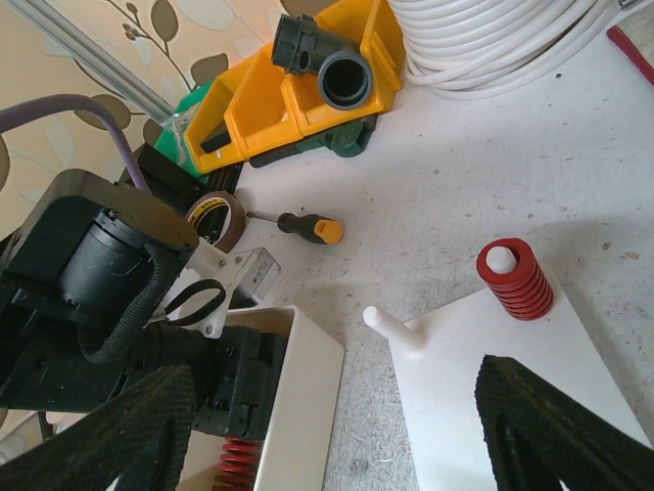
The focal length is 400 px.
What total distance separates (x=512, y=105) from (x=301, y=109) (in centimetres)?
24.2

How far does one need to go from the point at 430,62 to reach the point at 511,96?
0.086 metres

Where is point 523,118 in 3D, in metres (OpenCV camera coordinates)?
(0.171, -0.108, 0.338)

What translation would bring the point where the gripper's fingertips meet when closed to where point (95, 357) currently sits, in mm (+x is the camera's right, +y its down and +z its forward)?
(-96, 14, 69)

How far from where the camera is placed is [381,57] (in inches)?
16.94

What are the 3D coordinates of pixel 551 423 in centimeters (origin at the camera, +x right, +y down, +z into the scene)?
(3.8, 3.0, 6.6)

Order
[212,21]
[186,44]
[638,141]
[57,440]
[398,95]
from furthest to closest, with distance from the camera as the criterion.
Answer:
1. [186,44]
2. [212,21]
3. [398,95]
4. [638,141]
5. [57,440]

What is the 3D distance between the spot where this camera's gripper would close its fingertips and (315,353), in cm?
20.8

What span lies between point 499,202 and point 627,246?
93mm

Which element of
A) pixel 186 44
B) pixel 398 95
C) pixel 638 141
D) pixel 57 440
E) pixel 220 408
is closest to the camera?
pixel 57 440

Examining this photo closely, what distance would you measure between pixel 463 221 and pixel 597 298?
0.372 ft

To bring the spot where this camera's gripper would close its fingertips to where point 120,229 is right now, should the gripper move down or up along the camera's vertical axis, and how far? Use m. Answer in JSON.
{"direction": "up", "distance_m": 0.039}

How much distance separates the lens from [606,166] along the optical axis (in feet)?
0.895

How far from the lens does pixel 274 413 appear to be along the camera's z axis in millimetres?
254

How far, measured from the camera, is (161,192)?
59.0cm

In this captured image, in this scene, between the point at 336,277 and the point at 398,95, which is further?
the point at 398,95

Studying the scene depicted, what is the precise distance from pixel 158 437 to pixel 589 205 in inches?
11.45

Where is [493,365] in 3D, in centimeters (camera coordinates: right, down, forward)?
(3.9, 2.8, 9.2)

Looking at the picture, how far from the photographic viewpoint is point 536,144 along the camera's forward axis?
31.7 cm

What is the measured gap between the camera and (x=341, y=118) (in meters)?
0.457

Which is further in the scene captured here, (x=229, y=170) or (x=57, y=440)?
(x=229, y=170)

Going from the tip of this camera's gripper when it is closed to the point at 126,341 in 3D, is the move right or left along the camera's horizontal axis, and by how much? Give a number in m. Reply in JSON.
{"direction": "left", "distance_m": 0.087}

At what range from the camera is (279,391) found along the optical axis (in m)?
0.262

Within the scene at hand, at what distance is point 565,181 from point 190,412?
0.965 feet

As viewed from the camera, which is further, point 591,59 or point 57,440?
point 591,59

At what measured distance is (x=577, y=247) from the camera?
0.849ft

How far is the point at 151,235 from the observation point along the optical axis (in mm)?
171
